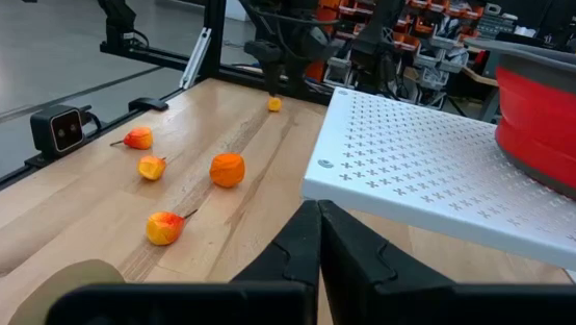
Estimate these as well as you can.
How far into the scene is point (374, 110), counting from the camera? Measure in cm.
32
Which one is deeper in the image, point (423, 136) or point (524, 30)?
point (524, 30)
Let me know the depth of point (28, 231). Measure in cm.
29
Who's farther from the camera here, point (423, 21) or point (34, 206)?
point (423, 21)
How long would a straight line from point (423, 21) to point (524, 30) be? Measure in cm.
376
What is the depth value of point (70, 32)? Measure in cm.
398
